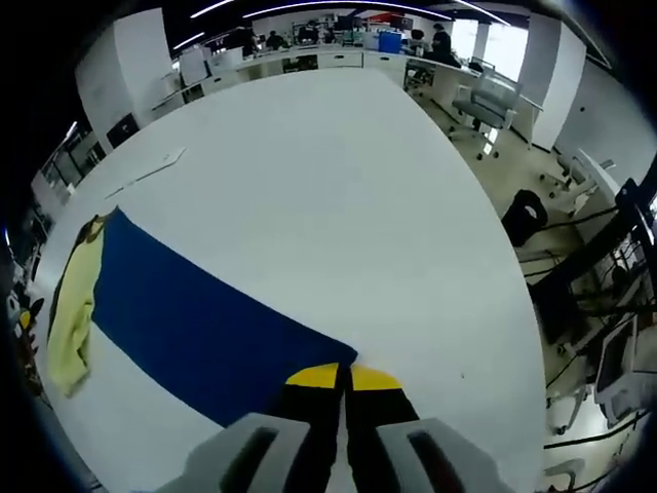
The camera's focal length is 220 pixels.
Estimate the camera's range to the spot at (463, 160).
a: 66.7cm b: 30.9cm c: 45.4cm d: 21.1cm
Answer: d
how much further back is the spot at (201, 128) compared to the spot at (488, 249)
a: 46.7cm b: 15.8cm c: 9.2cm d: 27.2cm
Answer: b
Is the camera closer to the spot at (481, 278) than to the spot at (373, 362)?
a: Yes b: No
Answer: b
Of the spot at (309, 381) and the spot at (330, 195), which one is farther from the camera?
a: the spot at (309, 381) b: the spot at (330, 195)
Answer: b
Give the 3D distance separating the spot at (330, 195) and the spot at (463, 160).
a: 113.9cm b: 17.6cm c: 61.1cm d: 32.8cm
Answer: b
